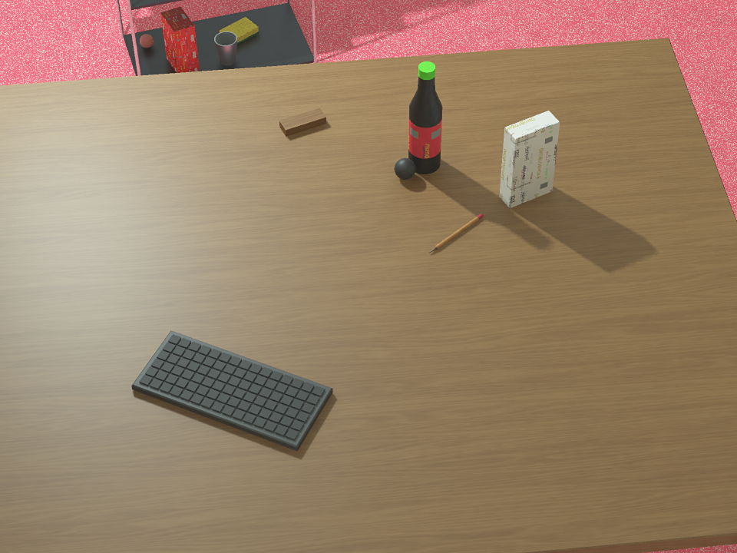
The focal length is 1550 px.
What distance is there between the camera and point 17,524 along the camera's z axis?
7.712ft

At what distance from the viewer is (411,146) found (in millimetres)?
2834

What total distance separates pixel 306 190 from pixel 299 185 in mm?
20

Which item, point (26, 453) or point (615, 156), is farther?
point (615, 156)

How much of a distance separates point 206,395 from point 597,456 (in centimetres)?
63.2

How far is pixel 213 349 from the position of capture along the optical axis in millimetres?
2562

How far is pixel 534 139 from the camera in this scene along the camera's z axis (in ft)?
8.88

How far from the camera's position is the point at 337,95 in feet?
9.90

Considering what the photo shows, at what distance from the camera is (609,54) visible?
10.168ft

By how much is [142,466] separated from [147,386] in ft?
0.49

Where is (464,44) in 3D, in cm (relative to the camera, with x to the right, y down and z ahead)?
(28.1, -67.4, 450.7)

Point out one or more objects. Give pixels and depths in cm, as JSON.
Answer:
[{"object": "pen", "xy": [457, 232], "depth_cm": 275.5}, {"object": "bottle", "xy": [425, 122], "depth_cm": 277.3}]

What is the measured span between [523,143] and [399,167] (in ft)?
0.83

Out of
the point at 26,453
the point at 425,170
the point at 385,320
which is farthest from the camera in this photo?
the point at 425,170

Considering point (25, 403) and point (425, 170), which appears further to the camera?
point (425, 170)

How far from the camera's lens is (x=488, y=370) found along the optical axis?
2549 mm

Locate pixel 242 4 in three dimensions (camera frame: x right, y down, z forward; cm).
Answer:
(-37.9, -81.4, 464.2)

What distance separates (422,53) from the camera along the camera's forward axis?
14.705 feet
